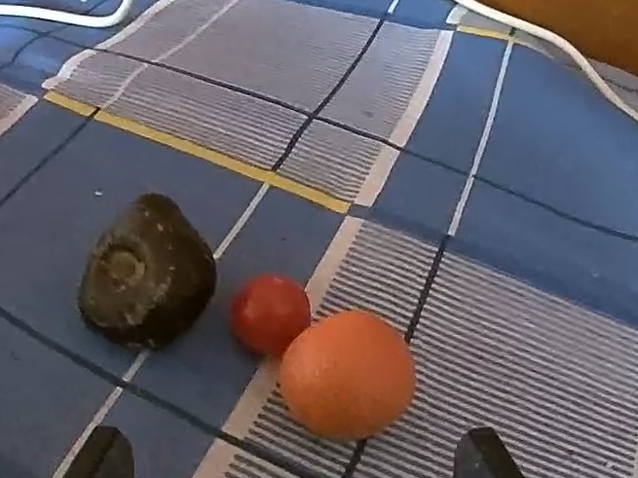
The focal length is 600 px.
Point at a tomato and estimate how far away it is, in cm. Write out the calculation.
Location: (271, 313)
Endpoints: (241, 344), (297, 282)
Span in the image = √((297 − 241)² + (344 − 282)²) = 84 px
Physical span ≈ 2.7 cm
Depth = focal length × physical span / span in the image = 600 × 2.7 / 84 = 19.3 cm
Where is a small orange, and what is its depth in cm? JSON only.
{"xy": [347, 374], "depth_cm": 15.7}
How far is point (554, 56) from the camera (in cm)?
31.5
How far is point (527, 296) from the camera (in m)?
0.216
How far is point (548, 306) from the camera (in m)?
0.213
